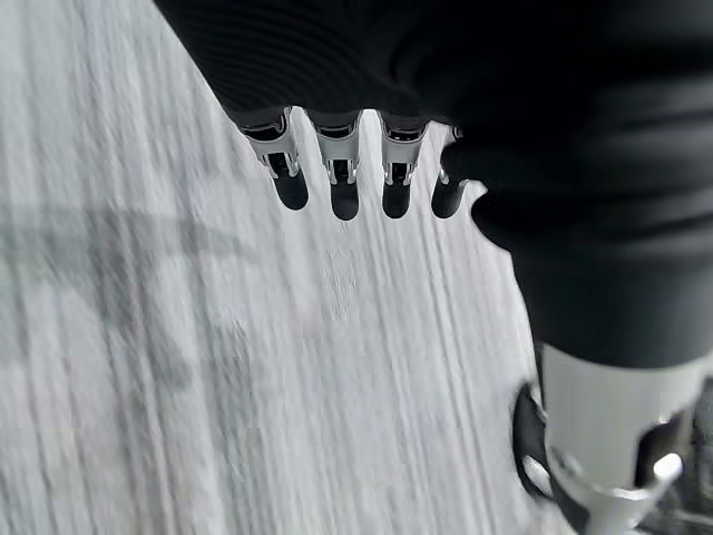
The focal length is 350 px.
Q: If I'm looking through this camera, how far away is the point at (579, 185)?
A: 50 millimeters from the camera.
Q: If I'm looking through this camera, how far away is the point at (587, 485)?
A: 87 millimeters from the camera.
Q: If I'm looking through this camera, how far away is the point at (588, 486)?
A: 87 millimeters from the camera.
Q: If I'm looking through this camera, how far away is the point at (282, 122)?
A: 116 millimeters from the camera.
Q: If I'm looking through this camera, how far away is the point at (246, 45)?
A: 69 millimeters from the camera.
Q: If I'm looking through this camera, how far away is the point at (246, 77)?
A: 78 millimeters from the camera.
